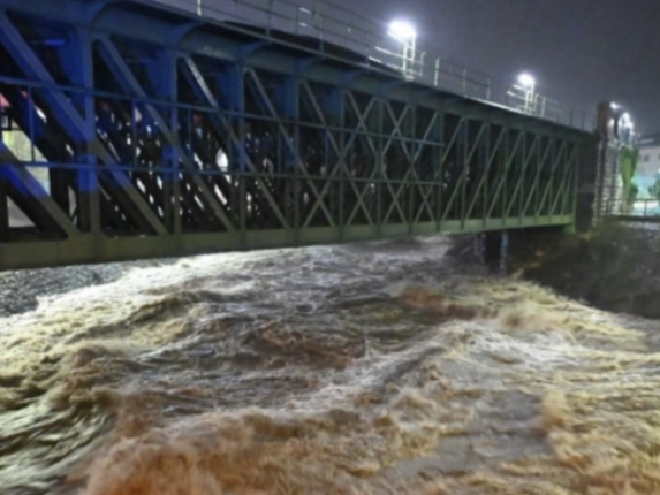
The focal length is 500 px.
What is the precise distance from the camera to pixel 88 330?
40.3ft

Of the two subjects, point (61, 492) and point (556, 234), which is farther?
point (556, 234)

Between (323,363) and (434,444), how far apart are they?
3956 mm

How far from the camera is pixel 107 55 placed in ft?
27.7

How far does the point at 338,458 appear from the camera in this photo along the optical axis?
20.6ft

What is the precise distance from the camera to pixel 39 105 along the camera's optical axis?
27.3ft

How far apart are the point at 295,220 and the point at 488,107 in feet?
32.4

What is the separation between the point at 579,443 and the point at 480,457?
134 cm

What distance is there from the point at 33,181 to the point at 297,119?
241 inches

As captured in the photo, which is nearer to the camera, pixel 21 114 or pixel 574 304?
pixel 21 114

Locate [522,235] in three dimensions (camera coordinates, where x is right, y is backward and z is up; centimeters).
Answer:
(942, -2577, 60)

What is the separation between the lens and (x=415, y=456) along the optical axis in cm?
642

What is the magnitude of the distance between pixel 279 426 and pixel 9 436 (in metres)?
4.03

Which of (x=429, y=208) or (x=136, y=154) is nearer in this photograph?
(x=136, y=154)

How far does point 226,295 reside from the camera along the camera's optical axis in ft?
56.1

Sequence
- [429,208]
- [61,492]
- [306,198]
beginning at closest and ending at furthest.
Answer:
1. [61,492]
2. [306,198]
3. [429,208]

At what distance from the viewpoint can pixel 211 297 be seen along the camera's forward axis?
16.4 metres

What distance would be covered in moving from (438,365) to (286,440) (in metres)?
3.98

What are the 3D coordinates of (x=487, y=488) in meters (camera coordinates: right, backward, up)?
(1.73, -5.76, -2.67)

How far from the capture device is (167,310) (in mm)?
14516

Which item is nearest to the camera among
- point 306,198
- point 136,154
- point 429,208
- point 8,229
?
point 8,229

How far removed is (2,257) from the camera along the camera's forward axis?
7.17 metres

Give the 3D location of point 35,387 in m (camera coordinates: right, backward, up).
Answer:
(-5.43, -8.89, -2.58)
